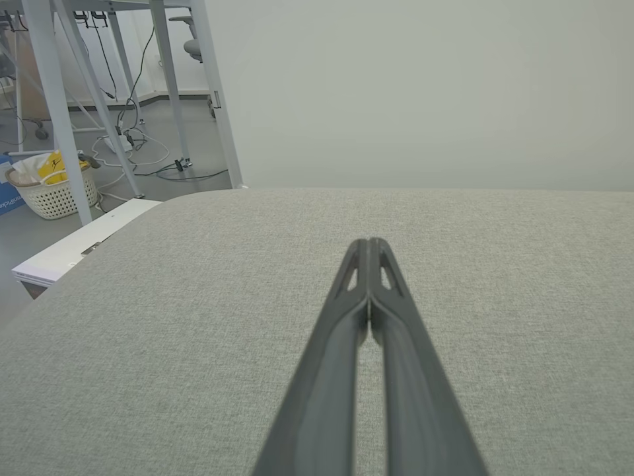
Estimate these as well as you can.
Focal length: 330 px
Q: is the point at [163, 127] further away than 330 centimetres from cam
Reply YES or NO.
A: NO
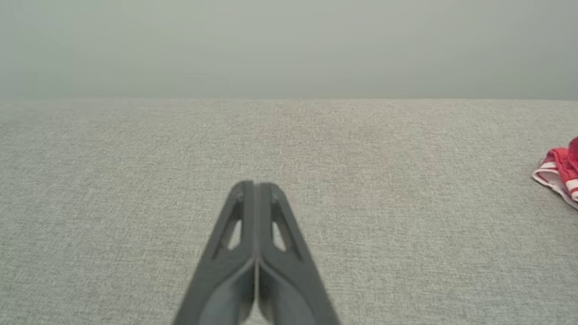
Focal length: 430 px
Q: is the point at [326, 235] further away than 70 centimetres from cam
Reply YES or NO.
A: NO
